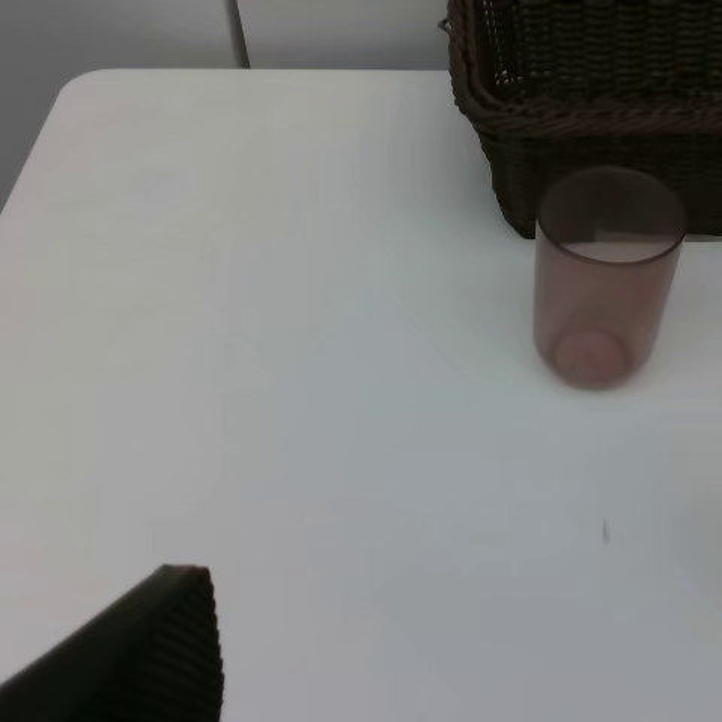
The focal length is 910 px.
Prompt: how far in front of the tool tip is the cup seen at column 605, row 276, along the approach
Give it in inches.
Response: Approx. 11 in.

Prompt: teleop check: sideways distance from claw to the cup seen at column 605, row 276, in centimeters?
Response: Approximately 5 cm right.

